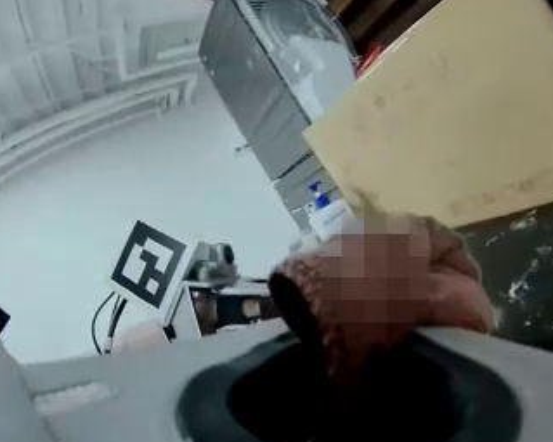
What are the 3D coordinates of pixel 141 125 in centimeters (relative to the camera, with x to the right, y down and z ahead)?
(-145.1, -94.2, 262.4)

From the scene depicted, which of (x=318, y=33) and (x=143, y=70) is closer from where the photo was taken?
(x=318, y=33)

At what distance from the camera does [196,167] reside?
2.770 metres

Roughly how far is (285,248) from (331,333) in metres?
2.884

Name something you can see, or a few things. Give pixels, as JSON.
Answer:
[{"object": "reddish-brown cloth", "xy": [359, 344]}]

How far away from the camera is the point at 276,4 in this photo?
3.154 feet

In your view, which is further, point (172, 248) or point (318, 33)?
point (318, 33)

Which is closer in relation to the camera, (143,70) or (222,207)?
(143,70)

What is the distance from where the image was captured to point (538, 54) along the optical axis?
179mm

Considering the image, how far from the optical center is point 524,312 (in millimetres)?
166

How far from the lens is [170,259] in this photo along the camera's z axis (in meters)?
0.197

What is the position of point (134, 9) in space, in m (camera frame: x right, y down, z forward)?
(-1.053, -1.350, 1.421)

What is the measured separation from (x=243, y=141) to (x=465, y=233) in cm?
288.1

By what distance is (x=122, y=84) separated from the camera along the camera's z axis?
215.6 centimetres

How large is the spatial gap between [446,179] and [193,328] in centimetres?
42.9

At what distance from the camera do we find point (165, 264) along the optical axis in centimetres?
19.7

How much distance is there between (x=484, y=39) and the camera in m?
0.218

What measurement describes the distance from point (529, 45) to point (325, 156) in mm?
449
